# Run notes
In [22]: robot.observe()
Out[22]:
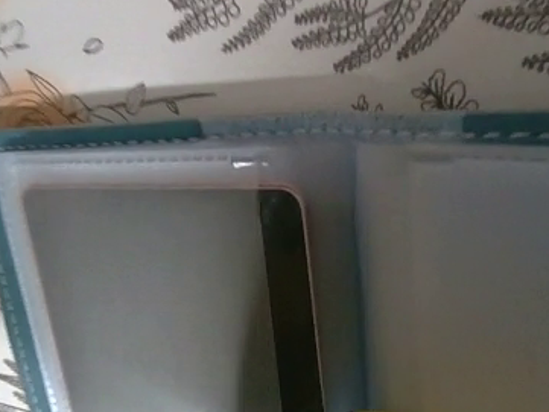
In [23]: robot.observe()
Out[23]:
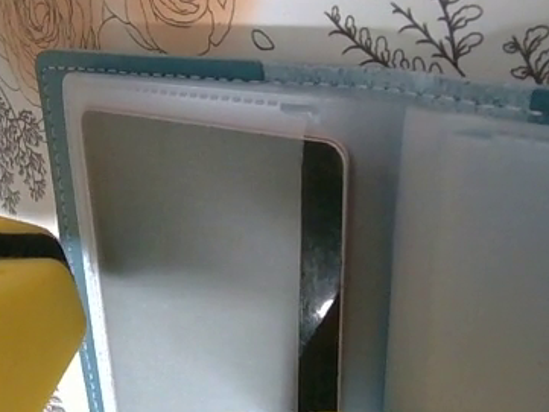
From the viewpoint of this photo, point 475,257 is 7.2 cm away.
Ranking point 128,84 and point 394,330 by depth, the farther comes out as point 128,84.
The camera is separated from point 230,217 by 10.1 cm.
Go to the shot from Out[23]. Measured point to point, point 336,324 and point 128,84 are 6.0 cm apart.
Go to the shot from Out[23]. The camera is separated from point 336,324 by 9.1 cm.
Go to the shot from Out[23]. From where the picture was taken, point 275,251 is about 9.6 cm away.
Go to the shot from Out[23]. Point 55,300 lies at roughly 9.9 cm from the camera.
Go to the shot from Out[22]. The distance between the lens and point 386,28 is 8.2 cm.
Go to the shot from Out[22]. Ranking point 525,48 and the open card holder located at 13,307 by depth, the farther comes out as the open card holder located at 13,307.
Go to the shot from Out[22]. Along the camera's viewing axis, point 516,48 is 7.5 cm out.
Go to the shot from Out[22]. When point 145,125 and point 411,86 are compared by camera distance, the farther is point 145,125.
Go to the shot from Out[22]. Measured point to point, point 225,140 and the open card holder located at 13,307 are 6.5 cm apart.
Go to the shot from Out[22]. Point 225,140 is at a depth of 9.0 cm.
